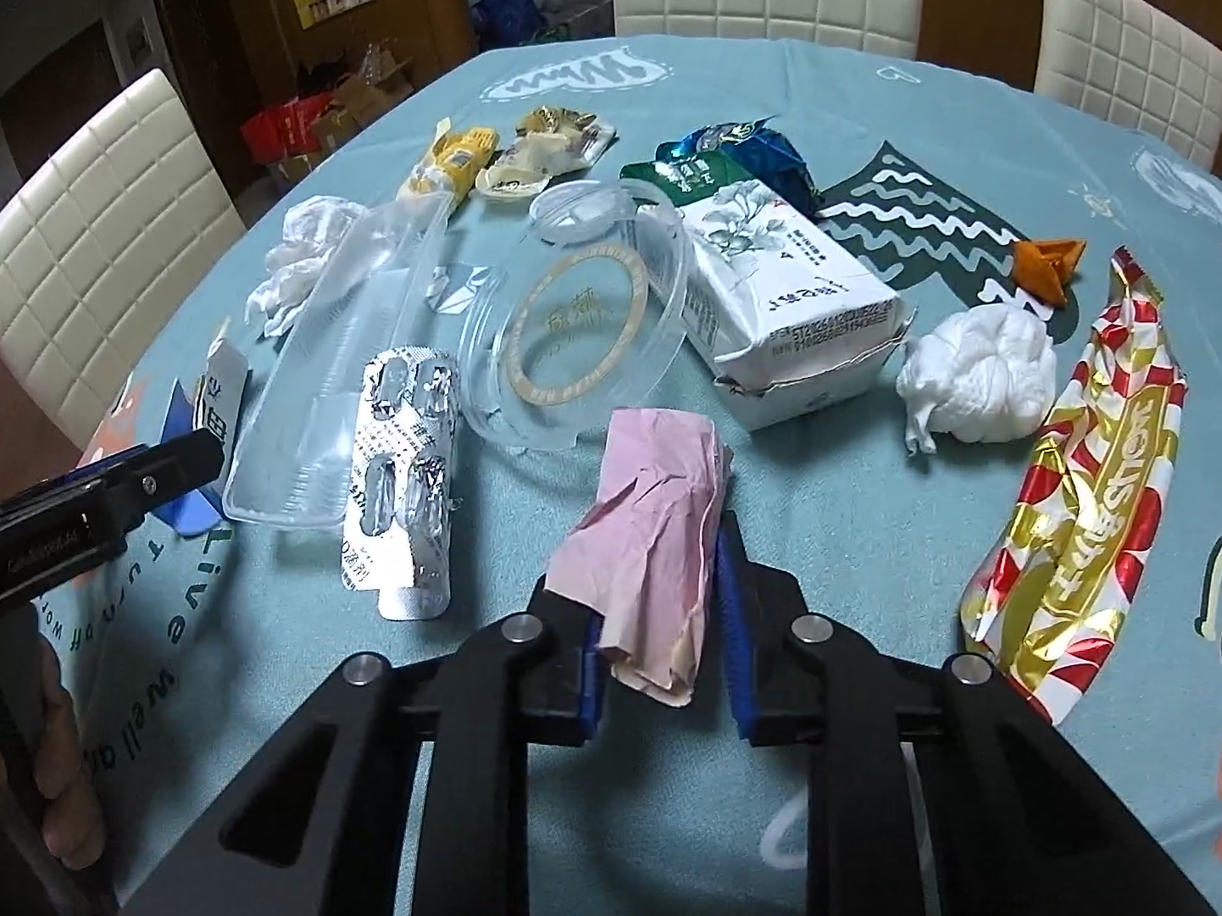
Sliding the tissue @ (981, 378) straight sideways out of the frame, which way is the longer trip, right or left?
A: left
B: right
A
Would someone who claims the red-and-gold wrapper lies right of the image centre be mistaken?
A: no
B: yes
A
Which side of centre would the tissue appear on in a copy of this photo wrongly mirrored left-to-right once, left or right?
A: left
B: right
A
